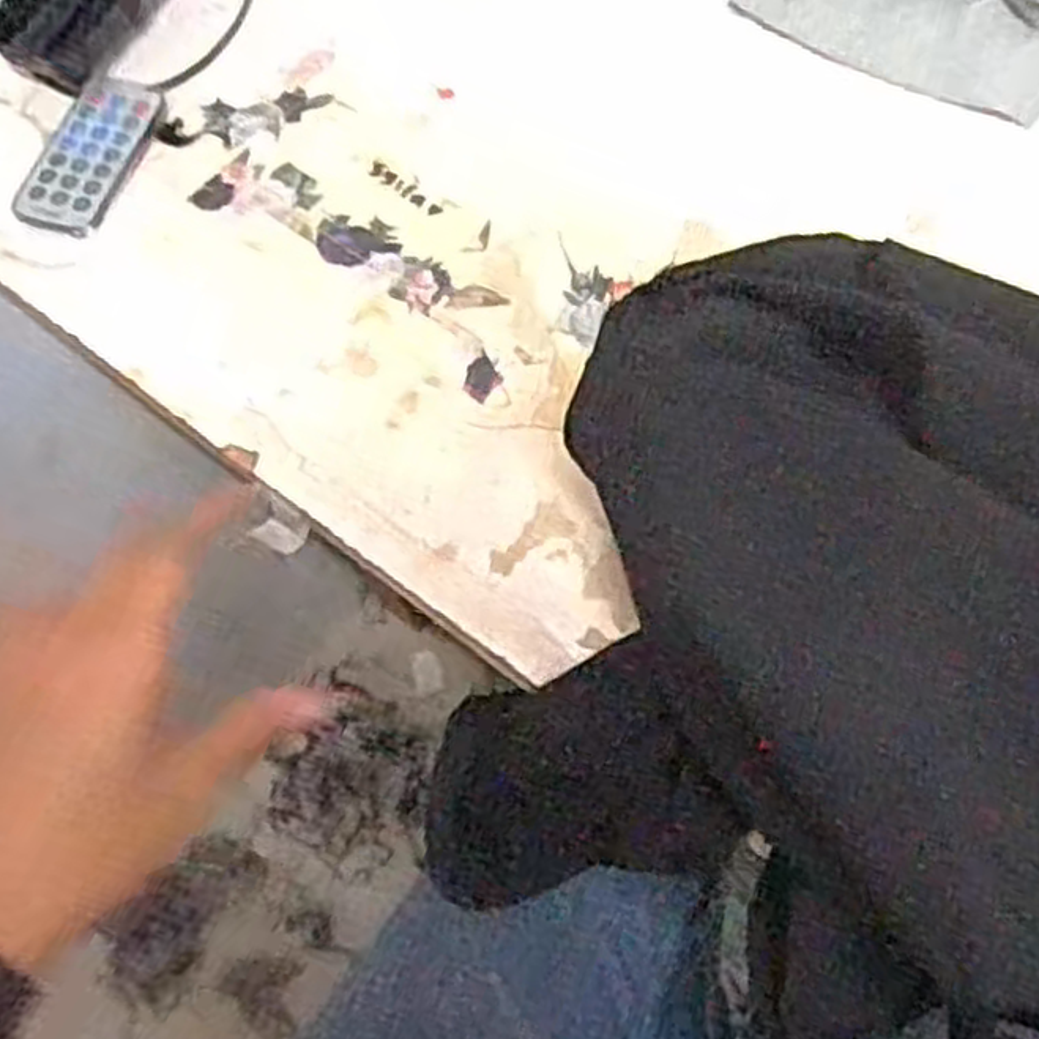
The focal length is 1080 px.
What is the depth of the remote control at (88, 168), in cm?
50.6
